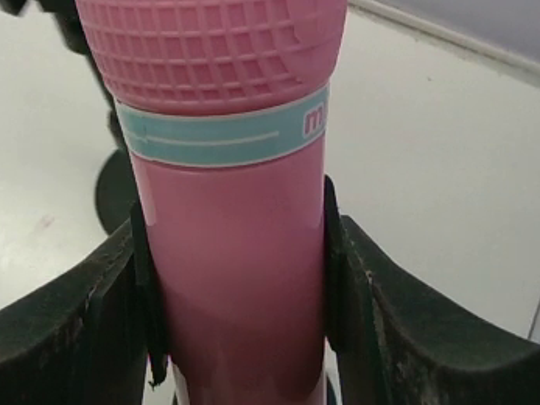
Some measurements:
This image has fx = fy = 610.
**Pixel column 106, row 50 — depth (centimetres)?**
9.4cm

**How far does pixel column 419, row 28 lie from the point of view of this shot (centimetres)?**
58.6cm

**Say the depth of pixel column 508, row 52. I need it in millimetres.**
576mm

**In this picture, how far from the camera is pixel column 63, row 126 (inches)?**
21.8in

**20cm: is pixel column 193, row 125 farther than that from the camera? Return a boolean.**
false

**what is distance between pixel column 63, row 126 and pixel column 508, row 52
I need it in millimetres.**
425mm

